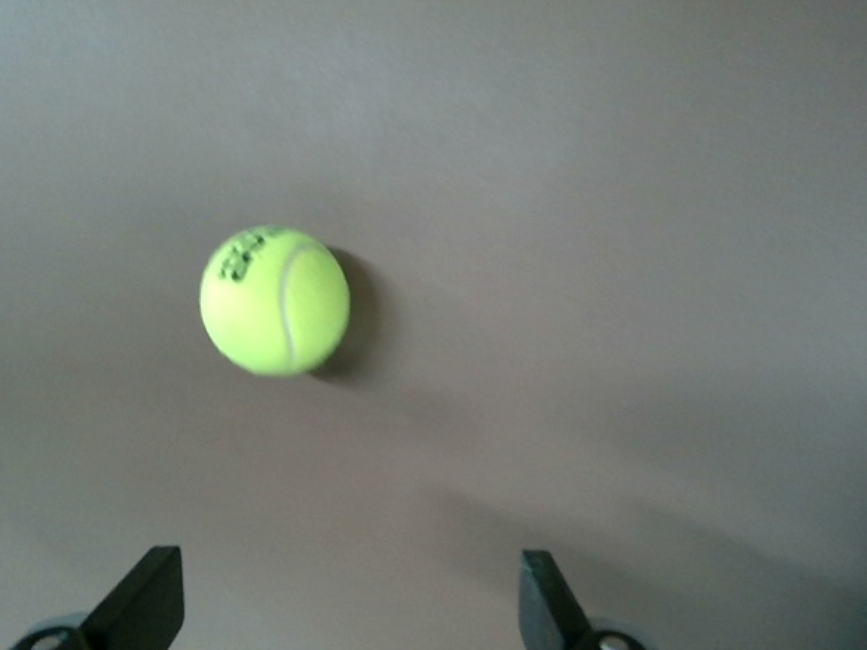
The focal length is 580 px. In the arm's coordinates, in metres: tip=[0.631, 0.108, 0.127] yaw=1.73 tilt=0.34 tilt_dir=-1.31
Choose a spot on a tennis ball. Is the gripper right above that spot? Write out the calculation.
Tennis ball: pixel (274, 290)
Spot straight below the gripper: (454, 440)
Error right in the image ≈ -0.061 m
Error up in the image ≈ 0.075 m
Image right, in the arm's axes = (cos(yaw), sin(yaw)) = (cos(1.73), sin(1.73)) = (-0.159, 0.987)
Image up, in the arm's axes = (-sin(yaw), cos(yaw)) = (-0.987, -0.159)
Move = error right × image right + error up × image up = -0.061 × (-0.159, 0.987) + 0.075 × (-0.987, -0.159) = (-0.064, -0.072) m
New position = tip + move = (0.631, 0.108) + (-0.064, -0.072) = (0.567, 0.036) m
Length of the move = √((-0.064)² + (-0.072)²) = 0.096 m
Lined up (within 0.02 m)? 0.096 ≥ 0.02, so no
